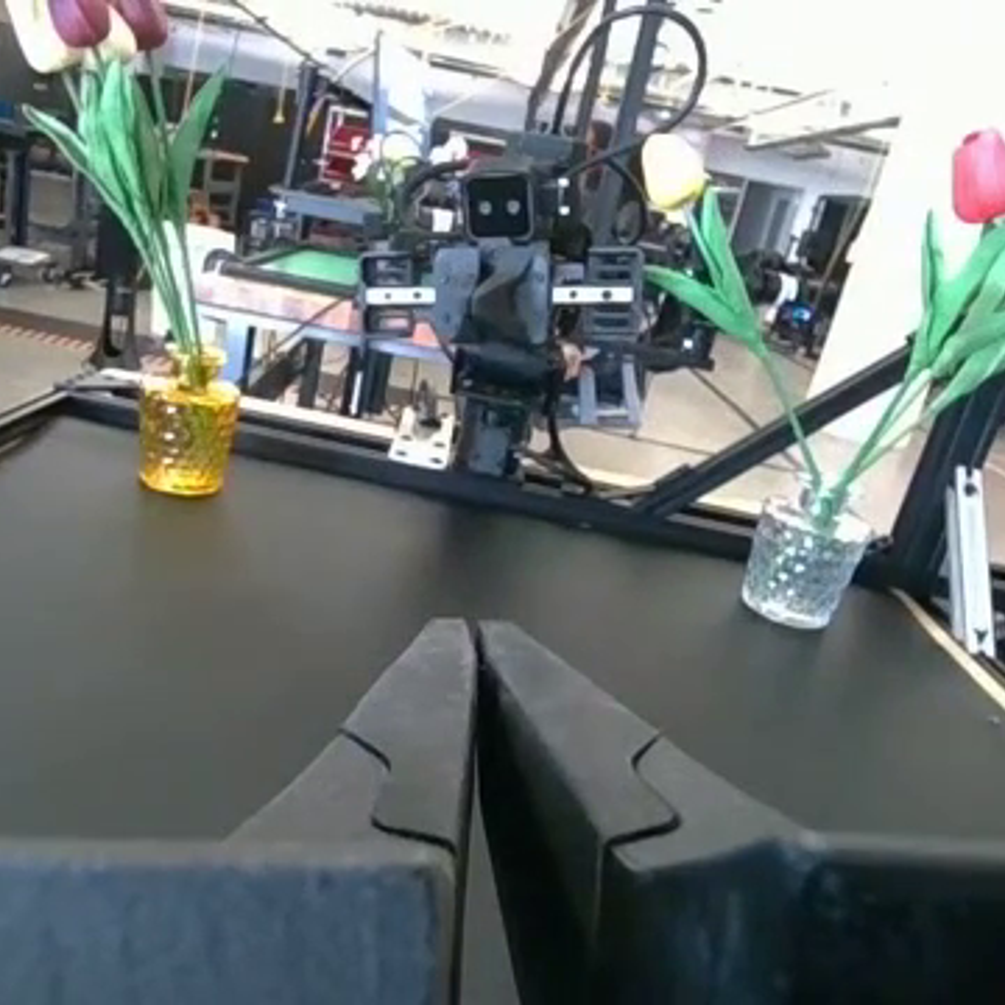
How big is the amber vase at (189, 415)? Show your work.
Physical size: about 9.1 cm
Opposite edges: (189, 367), (189, 495)
Size in the image = 495 - 367 = 128 px
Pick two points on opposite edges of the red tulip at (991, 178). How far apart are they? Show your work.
Physical size: about 4.6 cm
Opposite edges: (991, 129), (991, 221)
Size in the image = 221 - 129 = 92 px
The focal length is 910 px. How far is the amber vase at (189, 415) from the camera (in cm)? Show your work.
Depth = focal length * physical size / size in the image = 910 * 9.1 / 128 = 64.7 cm
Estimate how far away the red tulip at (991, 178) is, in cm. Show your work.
Depth = focal length * physical size / size in the image = 910 * 4.6 / 92 = 45.5 cm
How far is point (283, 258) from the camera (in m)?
2.168
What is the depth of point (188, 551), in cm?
56.5
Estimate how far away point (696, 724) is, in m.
0.475
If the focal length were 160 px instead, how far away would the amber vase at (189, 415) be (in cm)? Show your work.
Depth = focal length * physical size / size in the image = 160 * 9.1 / 128 = 11.4 cm
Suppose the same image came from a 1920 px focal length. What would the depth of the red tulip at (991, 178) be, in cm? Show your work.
Depth = focal length * physical size / size in the image = 1920 * 4.6 / 92 = 96.0 cm
